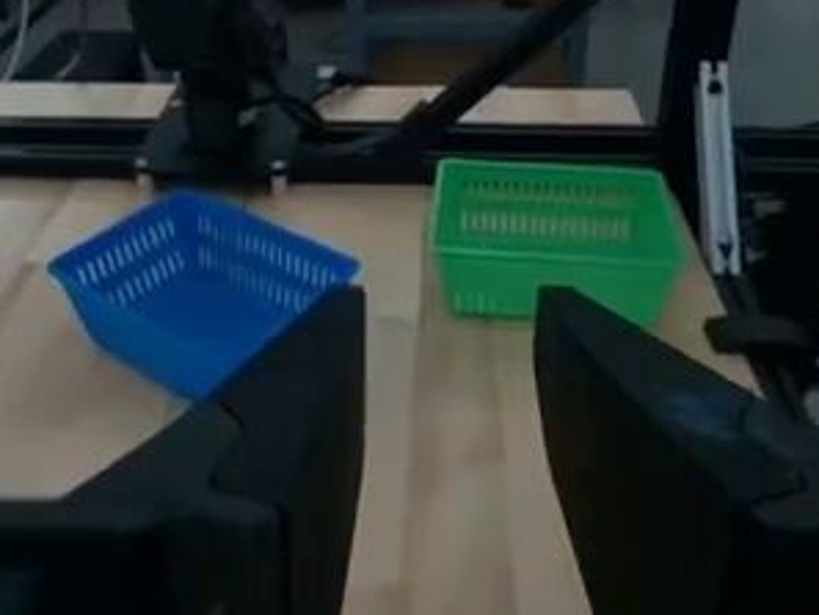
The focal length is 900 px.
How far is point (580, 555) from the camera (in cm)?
9.1
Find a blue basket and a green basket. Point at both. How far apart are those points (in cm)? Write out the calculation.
Blue basket: pixel (194, 279), depth ~ 60.3 cm
Green basket: pixel (536, 224), depth ~ 63.2 cm
Gap in the image plane ~ 23.8 cm
Depth gap = 63.2 - 60.3 = 2.9 cm
Straight-line distance = sqrt(gap in the image plane**2 + depth gap**2) = sqrt(23.8**2 + 2.9**2) = 24.0 cm
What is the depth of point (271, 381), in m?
0.078
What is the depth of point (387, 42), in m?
2.359
